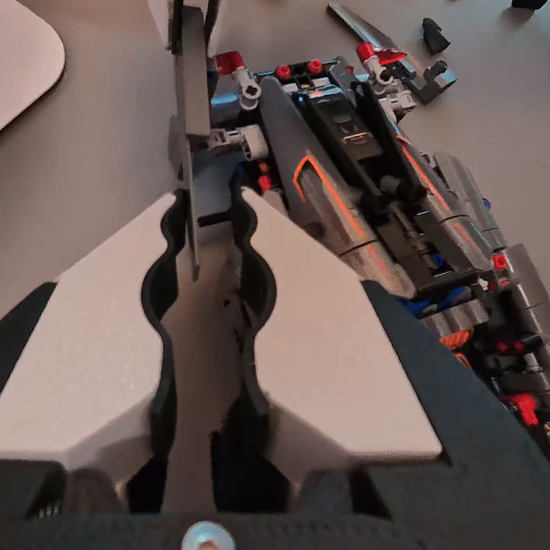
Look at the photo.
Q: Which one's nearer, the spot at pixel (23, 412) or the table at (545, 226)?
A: spot at pixel (23, 412)
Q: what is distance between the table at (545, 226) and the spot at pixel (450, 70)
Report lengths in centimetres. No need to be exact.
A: 10
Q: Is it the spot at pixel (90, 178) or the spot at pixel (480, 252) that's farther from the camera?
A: spot at pixel (90, 178)
